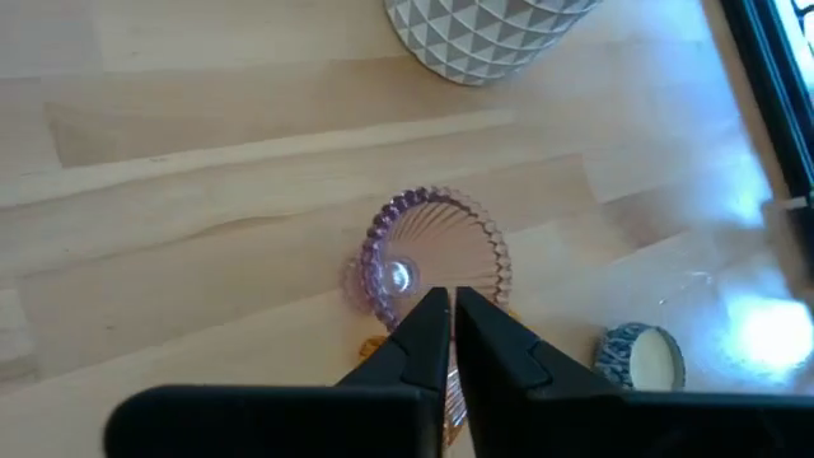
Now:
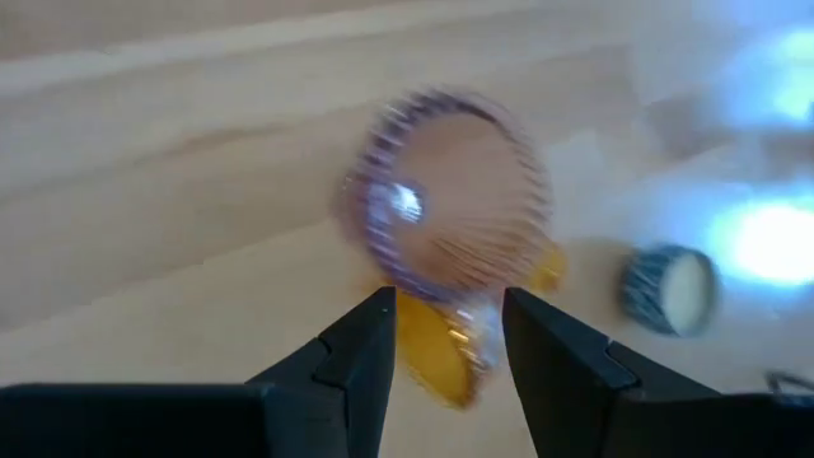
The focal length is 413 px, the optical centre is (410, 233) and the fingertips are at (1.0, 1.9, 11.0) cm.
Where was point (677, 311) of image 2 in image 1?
[646, 382]
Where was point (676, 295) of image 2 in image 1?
[643, 368]
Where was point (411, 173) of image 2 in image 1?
[400, 250]
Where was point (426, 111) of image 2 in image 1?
[409, 199]
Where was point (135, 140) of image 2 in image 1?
[170, 225]
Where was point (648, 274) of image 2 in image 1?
[615, 350]
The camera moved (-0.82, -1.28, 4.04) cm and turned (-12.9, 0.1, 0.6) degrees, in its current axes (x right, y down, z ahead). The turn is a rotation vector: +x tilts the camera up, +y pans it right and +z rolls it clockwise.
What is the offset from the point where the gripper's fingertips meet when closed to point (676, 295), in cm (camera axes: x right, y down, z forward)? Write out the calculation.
Match in image 1: (643, 368)
Lens distortion: small
Corrected for the turn = (643, 368) rotated by (12.9, -0.1, -0.6) degrees = (632, 268)
Parallax in x = 632 − 676 = -44 px
Pixels from centre = 632 − 410 = 222 px
Depth = (focal length × move right − pixels from centre × move ahead) ÷ parallax = (413 × (-0.82) − 222 × 4.04) ÷ (-44) = (-338.66 − 896.88) ÷ (-44) = -1235.54 ÷ (-44) = 28.1 cm
Right of the camera ≈ 18.2 cm
Down from the camera ≈ 4.3 cm
Offset = (right, down, depth) − fingertips = (18.2, 4.3, 28.1) − (1.0, 1.9, 11.0) = (17.2, 2.4, 17.1) cm
Would closing now pinch that exact spot? no
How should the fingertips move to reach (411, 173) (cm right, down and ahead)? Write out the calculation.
Match in image 1: (400, 250)
Lens distortion: small
Corrected for the turn = (400, 250) rotated by (12.9, -0.1, -0.6) degrees = (399, 156)
Parallax in y = 156 − 173 = -17 px
Pixels from centre = 156 − 233 = -77 px
Depth = (focal length × move down − pixels from centre × move ahead) ÷ parallax = (413 × (-1.28) − (-77) × 4.04) ÷ (-17) = (-528.64 − (-311.08)) ÷ (-17) = -217.56 ÷ (-17) = 12.8 cm
Right of the camera = (x − centre x) × depth ÷ focal length = (411 − 410) × 12.8 ÷ 413 = 0.0 cm
Down from the camera = (y − centre y) × depth ÷ focal length = (173 − 233) × 12.8 ÷ 413 = -1.9 cm
Offset = (right, down, depth) − fingertips = (0.0, -1.9, 12.8) − (1.0, 1.9, 11.0) = (-1.0, -3.8, 1.8) cm
Would closing now pinch that exact spot? no
